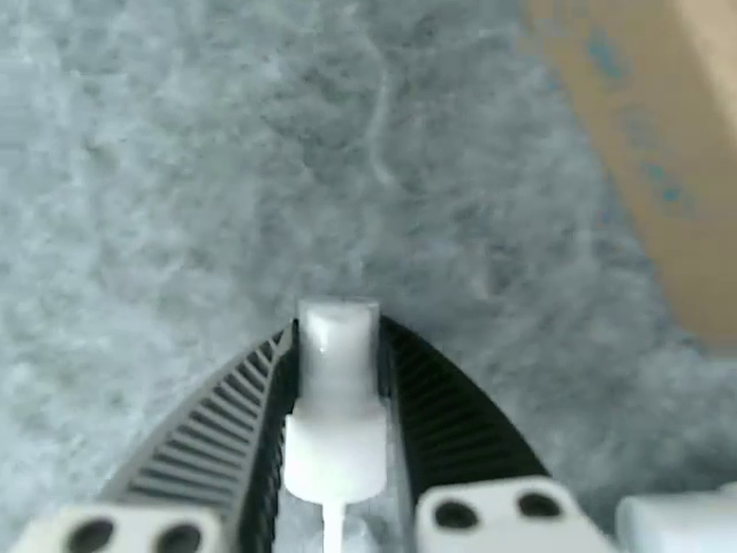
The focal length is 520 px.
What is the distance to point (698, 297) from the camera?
0.336 feet

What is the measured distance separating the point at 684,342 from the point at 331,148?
9.6 cm

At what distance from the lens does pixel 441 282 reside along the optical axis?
127mm

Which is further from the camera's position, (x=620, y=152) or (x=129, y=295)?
(x=129, y=295)

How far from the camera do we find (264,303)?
13.3 centimetres

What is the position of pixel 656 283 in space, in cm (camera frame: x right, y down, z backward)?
(6.7, 0.1, -12.0)

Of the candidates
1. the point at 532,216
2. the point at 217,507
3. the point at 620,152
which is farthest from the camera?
the point at 532,216

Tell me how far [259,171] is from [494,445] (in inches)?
3.25

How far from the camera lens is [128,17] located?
0.410ft

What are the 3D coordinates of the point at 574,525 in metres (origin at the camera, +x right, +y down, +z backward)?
(0.028, 0.034, -0.071)

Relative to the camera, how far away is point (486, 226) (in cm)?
12.4

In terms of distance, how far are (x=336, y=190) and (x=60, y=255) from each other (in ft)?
0.249

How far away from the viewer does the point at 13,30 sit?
12.9 cm

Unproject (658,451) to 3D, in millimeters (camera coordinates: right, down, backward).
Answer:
(72, 43, -129)

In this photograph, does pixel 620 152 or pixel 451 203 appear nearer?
pixel 620 152

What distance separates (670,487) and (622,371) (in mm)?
33

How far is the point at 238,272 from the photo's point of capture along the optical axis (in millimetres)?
133

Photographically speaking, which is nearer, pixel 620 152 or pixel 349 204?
pixel 620 152

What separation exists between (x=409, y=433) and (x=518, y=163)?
2.63 inches

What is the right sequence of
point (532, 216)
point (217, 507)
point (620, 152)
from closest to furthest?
point (217, 507)
point (620, 152)
point (532, 216)

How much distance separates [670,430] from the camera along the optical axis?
0.128 meters

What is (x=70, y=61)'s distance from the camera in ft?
0.422

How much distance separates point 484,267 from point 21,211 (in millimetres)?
120
